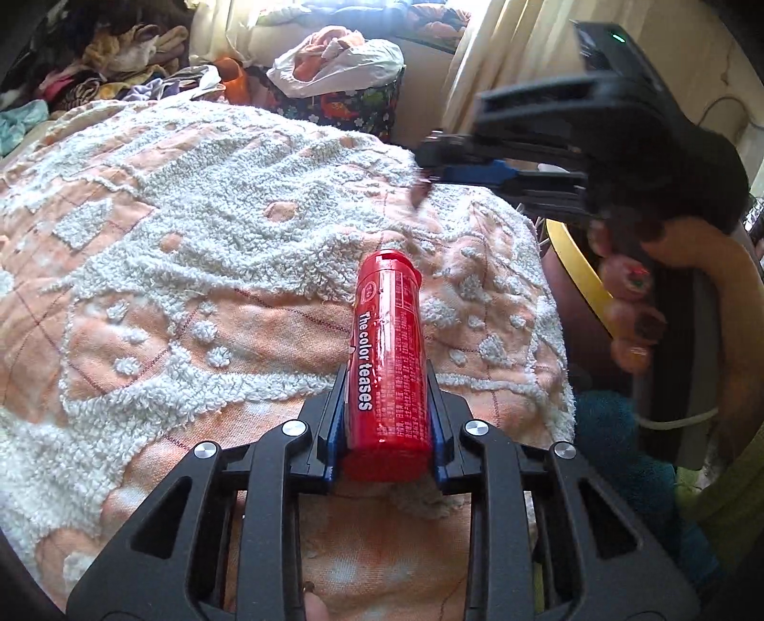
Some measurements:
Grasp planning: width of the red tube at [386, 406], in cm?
2.5 centimeters
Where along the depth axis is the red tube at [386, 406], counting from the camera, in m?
0.080 meters
